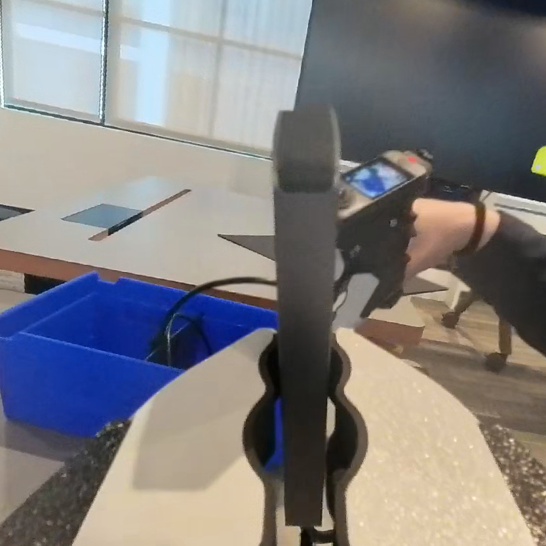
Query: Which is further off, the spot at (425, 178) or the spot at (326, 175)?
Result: That would be the spot at (425, 178).
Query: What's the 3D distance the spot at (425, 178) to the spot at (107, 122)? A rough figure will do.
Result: Close to 416 cm.
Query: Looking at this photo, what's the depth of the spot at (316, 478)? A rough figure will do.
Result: It's about 12 cm away.
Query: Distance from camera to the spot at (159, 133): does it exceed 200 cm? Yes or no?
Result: Yes
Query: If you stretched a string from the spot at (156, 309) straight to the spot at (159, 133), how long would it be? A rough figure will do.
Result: Around 377 cm.
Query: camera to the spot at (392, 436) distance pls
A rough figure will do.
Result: Close to 9 cm.
